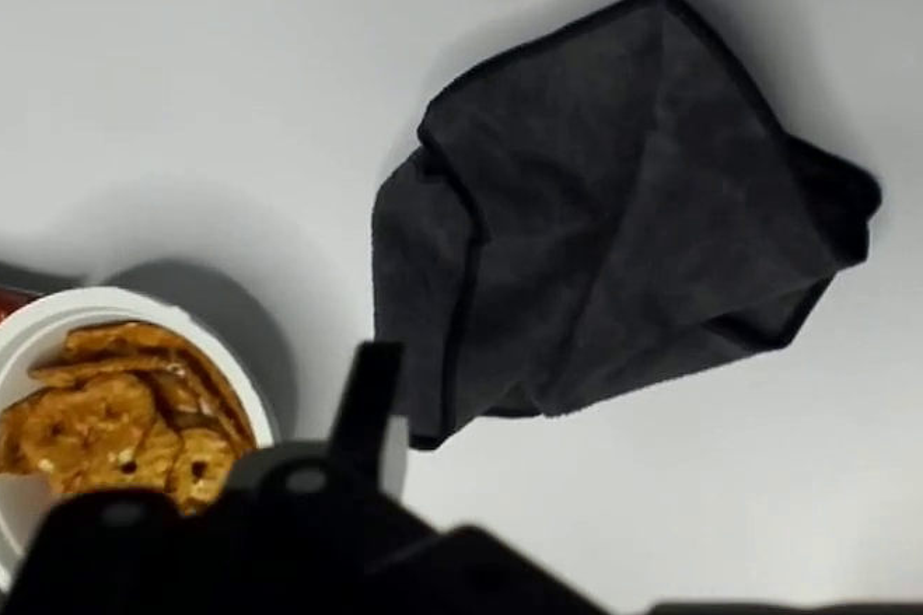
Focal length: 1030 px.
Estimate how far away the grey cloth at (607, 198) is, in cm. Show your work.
Real size ≈ 14.9 cm
Opposite edges: (557, 31), (663, 379)
Apparent size = √((663 - 557)² + (379 - 31)²) = 364 px
Distance = focal length · real size / apparent size = 1030 · 14.9 / 364 = 42.2 cm
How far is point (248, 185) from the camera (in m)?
0.476
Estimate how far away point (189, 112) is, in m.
0.478
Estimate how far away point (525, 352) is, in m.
0.423
